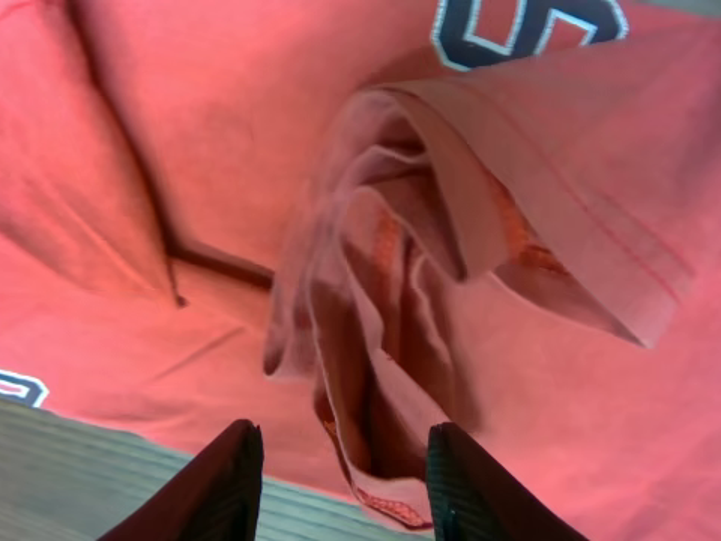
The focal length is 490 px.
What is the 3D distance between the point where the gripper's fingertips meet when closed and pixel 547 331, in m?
0.091

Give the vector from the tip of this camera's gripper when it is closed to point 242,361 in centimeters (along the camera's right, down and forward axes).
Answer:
(-4.2, 0.1, 9.2)

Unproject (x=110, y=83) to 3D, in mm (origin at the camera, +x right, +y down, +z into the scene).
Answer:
(-76, -57, 144)

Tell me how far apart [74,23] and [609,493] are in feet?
0.768

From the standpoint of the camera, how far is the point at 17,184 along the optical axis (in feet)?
0.469

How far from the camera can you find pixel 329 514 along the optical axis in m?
0.215

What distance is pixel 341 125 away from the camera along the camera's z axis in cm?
13.5

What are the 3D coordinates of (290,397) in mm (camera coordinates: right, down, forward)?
(-27, 50, 190)

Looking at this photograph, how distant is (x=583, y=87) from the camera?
0.127m

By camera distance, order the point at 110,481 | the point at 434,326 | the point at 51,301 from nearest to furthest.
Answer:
the point at 434,326
the point at 51,301
the point at 110,481

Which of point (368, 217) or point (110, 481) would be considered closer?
point (368, 217)

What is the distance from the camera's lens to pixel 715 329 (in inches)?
6.14

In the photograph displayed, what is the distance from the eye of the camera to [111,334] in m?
0.185

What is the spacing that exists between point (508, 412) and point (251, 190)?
4.45 inches

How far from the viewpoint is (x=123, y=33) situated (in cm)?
14.0

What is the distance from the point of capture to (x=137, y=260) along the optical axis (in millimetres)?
147

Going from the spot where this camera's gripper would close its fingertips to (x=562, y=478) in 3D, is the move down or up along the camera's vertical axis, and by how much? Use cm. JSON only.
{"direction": "down", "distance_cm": 4.0}

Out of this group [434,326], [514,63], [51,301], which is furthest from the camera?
[51,301]

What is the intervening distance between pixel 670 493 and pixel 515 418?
6.6 centimetres

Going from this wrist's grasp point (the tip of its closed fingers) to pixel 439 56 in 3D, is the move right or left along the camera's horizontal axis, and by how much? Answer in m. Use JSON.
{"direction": "right", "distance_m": 0.025}

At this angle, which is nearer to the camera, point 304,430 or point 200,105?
point 200,105

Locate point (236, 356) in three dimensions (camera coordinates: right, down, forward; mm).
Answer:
(-48, 33, 186)

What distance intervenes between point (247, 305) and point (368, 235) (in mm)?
52

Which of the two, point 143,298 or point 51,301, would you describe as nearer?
point 143,298

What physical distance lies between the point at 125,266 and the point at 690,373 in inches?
7.22

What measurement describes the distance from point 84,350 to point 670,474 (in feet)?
0.729

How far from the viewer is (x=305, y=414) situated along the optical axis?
191mm
